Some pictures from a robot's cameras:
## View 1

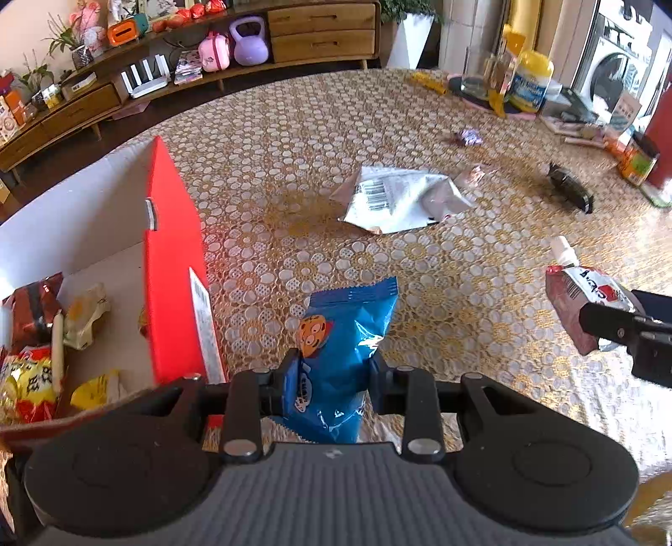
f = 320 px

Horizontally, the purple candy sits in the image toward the right.
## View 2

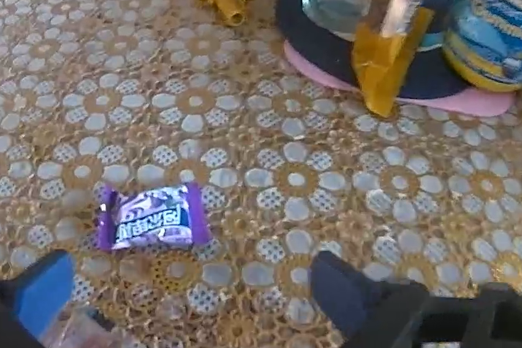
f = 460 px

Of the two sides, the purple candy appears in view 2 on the left.
